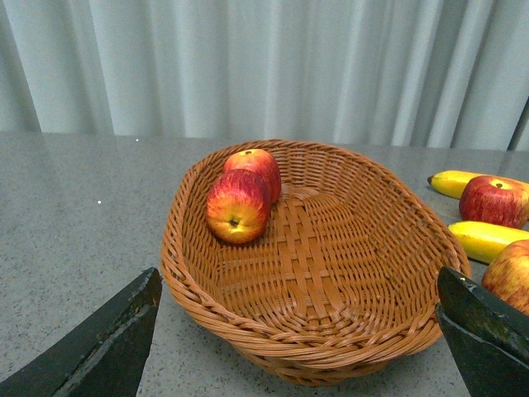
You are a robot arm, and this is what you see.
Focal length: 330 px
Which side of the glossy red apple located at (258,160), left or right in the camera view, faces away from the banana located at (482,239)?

left

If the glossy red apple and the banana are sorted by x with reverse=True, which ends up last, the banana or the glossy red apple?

the glossy red apple

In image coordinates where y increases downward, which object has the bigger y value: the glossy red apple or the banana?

the banana

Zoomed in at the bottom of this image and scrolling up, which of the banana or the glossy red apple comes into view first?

the banana

